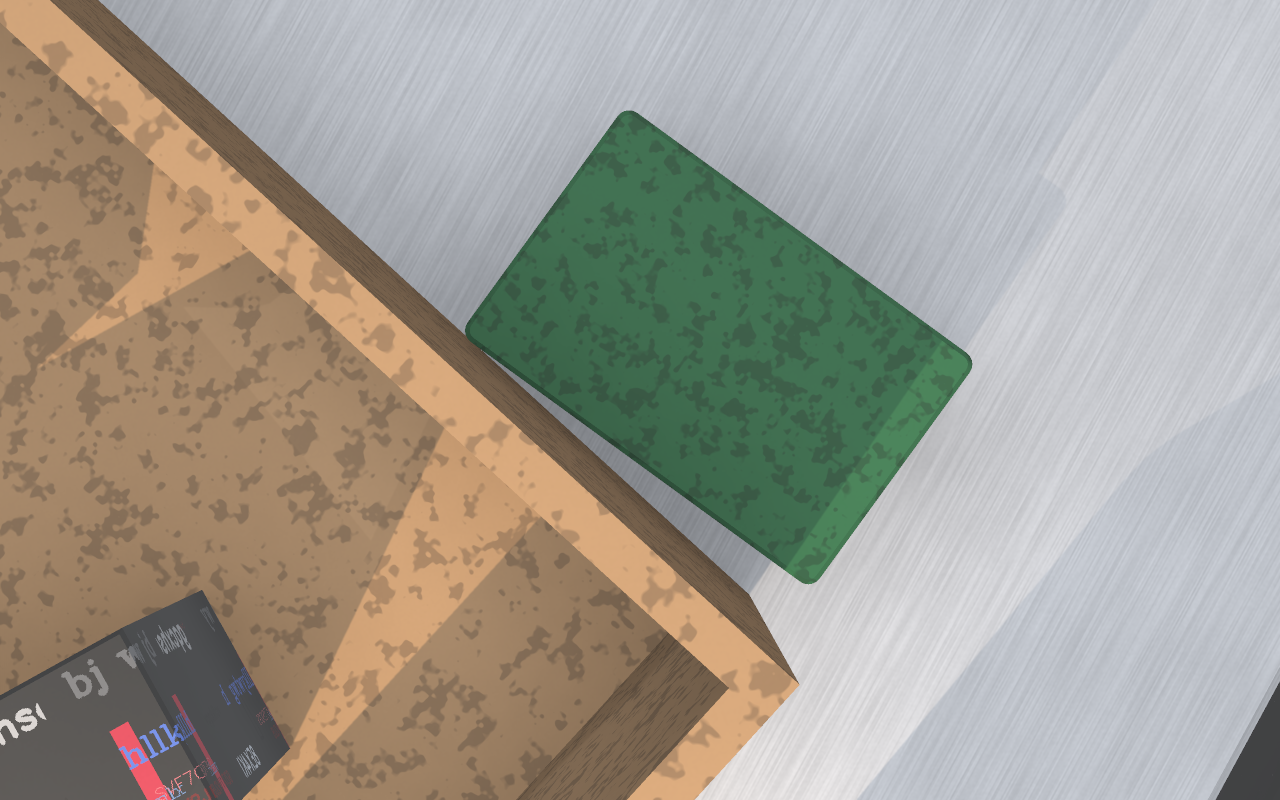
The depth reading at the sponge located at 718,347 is 52.5 cm.
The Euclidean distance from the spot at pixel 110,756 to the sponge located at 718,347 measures 14.1 cm.
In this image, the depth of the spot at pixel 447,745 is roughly 56.1 cm.
